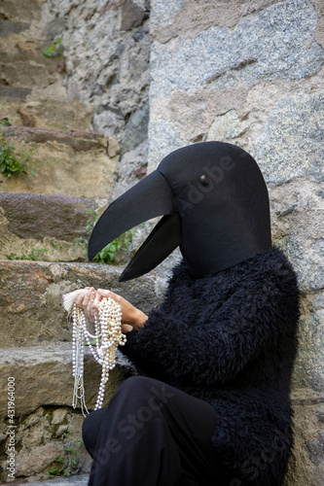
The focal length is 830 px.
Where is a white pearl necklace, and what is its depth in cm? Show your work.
Location: (102, 343)
Endpoints: (85, 415), (103, 297)
Span in the image = sqrt((103 - 85)^2 + (415 - 297)^2) = 119 px
Actual span ≈ 33.1 cm
Distance = focal length * actual span / span in the image = 830 * 33.1 / 119 = 230.9 cm
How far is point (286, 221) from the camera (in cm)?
251.0
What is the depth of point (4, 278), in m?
2.625
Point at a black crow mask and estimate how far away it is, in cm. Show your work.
Location: (194, 210)
Endpoints: (89, 243), (266, 190)
Span in the image = sqrt((266 - 89)^2 + (243 - 190)^2) = 185 px
Actual span ≈ 51.9 cm
Distance = focal length * actual span / span in the image = 830 * 51.9 / 185 = 232.8 cm
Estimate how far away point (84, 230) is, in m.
3.158
